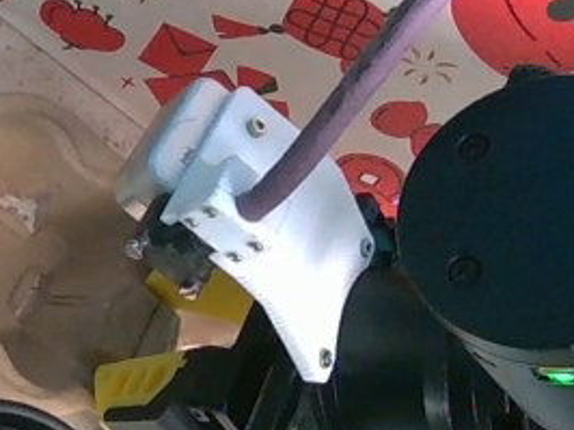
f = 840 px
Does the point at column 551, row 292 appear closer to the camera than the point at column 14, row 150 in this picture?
yes
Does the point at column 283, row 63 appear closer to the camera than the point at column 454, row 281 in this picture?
no
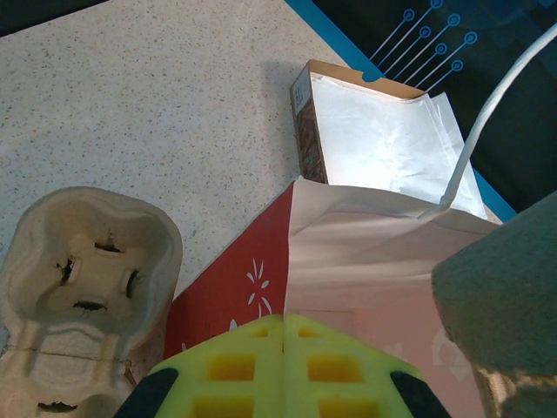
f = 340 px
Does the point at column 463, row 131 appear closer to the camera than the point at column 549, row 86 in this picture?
no
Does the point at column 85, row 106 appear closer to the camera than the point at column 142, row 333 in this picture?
no
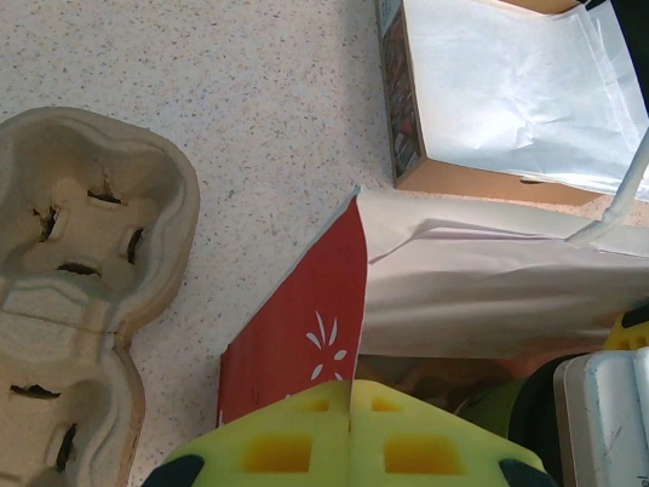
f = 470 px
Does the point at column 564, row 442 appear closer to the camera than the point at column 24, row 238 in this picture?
yes
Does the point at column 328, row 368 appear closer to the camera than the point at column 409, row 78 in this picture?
yes
